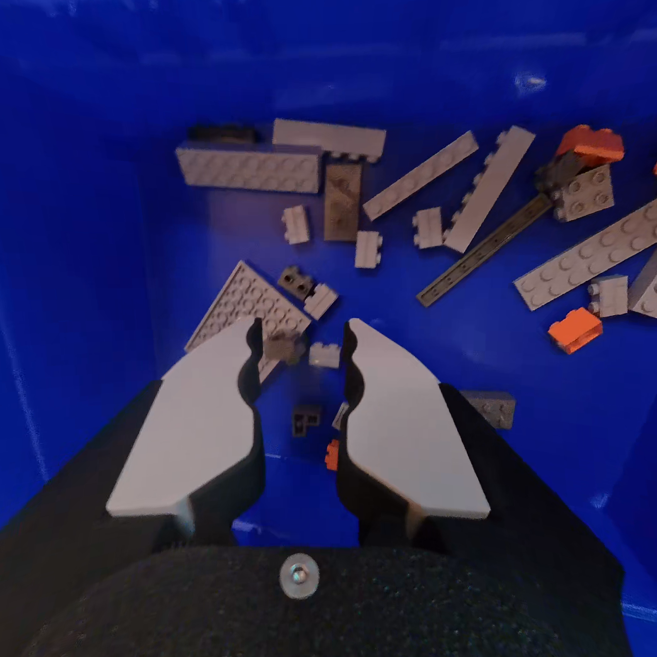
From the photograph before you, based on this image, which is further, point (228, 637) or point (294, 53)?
point (294, 53)

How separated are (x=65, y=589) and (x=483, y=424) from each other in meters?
0.087

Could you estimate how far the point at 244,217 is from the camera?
0.556 ft

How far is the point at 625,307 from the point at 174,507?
184mm

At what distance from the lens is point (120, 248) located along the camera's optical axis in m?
0.165

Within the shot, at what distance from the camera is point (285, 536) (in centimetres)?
16.1

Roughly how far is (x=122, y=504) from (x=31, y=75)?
0.154 m

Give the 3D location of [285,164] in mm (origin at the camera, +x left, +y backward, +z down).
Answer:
(19, -145, -69)

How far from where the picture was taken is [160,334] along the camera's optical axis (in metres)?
0.195

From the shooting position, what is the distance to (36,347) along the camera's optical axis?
0.129 meters

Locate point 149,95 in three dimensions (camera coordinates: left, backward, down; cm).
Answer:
(7.2, -13.2, -9.1)

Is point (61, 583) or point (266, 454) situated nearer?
point (61, 583)

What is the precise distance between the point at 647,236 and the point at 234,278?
0.597 ft

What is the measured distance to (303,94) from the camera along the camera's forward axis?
13.0 centimetres

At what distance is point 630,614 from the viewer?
143mm

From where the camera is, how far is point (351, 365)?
0.102 m

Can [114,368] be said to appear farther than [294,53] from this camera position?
Yes

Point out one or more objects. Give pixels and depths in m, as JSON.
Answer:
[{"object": "long grey plate", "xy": [605, 249], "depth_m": 0.151}, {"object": "small light grey brick", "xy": [324, 354], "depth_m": 0.176}, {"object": "blue bin", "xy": [36, 205], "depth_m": 0.124}]
